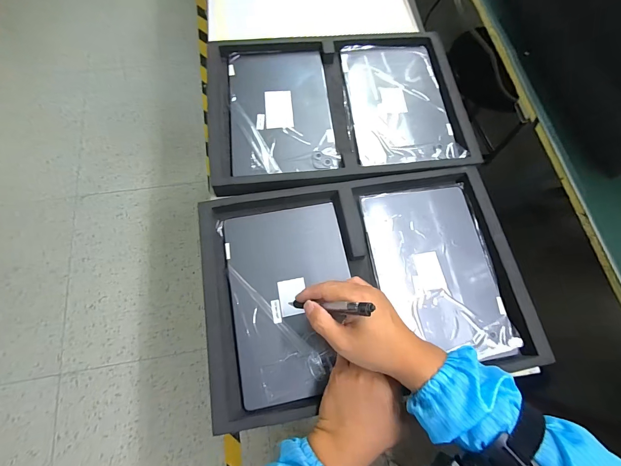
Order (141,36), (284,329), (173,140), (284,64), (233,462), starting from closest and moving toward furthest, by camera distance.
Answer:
(284,329) < (284,64) < (233,462) < (173,140) < (141,36)

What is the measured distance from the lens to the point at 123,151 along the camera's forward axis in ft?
3.784

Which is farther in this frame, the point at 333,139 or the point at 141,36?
the point at 141,36

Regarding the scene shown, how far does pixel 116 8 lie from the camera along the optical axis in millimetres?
1335

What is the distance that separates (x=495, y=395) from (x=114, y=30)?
1782 millimetres

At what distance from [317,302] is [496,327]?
0.856 ft

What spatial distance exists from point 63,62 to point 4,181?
56.2 centimetres

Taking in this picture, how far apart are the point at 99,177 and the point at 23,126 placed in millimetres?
409

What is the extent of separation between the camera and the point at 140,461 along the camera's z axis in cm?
82.1

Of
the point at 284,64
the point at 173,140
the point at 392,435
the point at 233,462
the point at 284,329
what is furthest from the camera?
the point at 173,140

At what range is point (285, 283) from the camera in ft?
1.387

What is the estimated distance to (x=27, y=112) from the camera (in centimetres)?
121.1

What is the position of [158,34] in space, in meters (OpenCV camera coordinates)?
(-0.671, -0.874, 1.341)

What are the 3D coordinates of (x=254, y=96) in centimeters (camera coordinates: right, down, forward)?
(-9.6, -23.2, 51.8)

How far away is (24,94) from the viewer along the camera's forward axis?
1.228 metres

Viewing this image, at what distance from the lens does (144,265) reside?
1013 millimetres

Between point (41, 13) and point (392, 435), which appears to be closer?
point (392, 435)

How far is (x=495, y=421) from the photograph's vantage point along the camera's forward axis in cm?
27.1

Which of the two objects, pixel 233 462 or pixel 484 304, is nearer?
pixel 484 304

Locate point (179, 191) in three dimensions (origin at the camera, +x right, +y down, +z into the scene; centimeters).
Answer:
(-49.3, -15.5, 114.7)

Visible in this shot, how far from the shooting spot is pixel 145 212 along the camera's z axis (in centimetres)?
107.9

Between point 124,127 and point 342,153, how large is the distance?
42.74 inches

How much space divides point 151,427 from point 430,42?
115.5 centimetres
